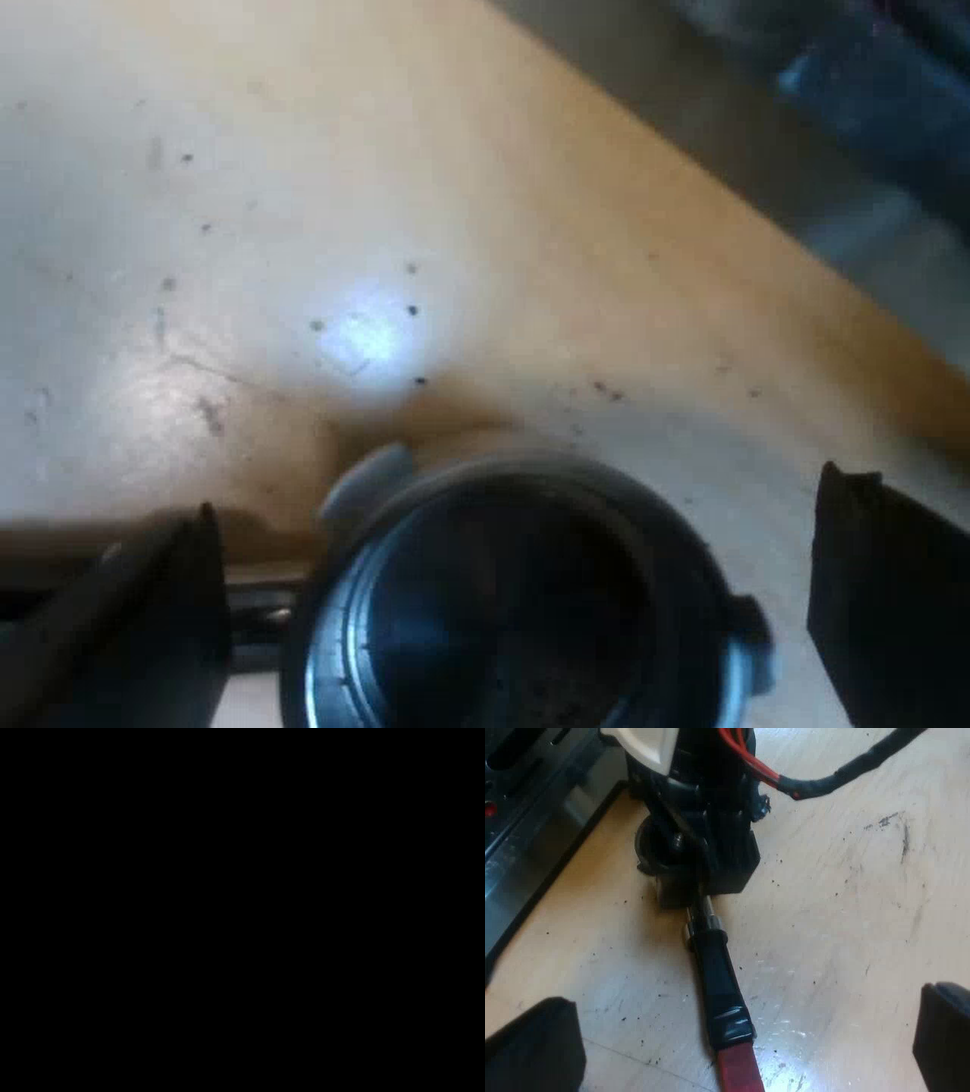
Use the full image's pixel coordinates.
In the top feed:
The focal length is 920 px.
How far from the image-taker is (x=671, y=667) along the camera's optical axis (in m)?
0.123

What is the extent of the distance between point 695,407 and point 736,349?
0.45 inches

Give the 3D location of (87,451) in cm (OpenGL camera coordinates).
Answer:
(-6.7, -1.2, -15.2)

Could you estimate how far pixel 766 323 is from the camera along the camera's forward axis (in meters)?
0.151

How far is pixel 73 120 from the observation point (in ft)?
0.473

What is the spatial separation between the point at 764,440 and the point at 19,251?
12.3 cm

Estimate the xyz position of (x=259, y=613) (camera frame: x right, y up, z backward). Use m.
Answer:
(-0.037, -0.035, -0.142)

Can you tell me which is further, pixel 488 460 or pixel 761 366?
pixel 761 366

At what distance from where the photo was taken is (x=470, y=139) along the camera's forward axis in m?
0.146

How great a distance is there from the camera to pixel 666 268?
0.149 meters

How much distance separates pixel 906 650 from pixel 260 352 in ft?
0.341

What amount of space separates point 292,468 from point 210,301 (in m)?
0.030

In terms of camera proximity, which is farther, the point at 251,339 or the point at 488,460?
the point at 251,339

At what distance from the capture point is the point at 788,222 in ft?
0.484

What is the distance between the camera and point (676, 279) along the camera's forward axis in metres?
0.150

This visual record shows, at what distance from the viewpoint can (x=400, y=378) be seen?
151mm
